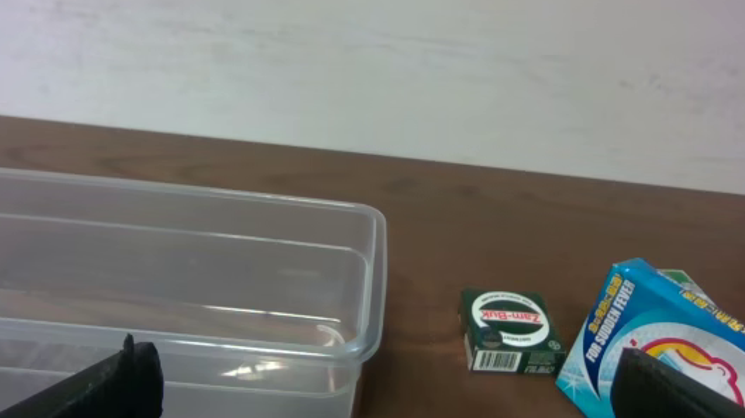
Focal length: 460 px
Where does the small green box located at x=511, y=330 sit, left or right, with respect to the gripper? Right, judging by the image.
how far is the hand from the blue box located at x=685, y=352 at the finger tips Around 215 millimetres, I'd say.
Would the hand remain short of the small green box located at x=511, y=330 following a 330 millimetres forward move along its axis? Yes or no? No
